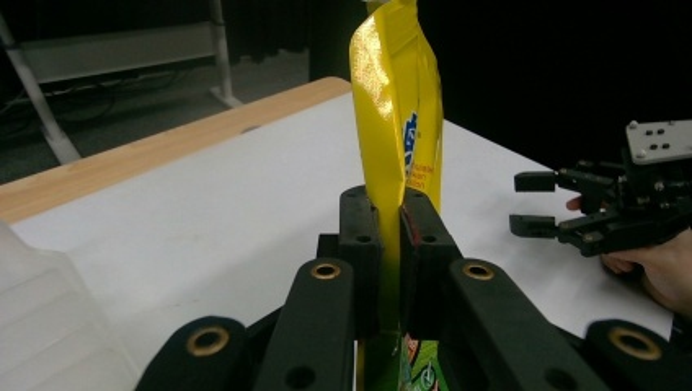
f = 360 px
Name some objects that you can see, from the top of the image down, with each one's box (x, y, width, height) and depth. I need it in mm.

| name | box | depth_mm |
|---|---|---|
| grey metal table frame | [0, 0, 243, 165] | 1272 |
| translucent plastic container | [0, 222, 139, 169] | 256 |

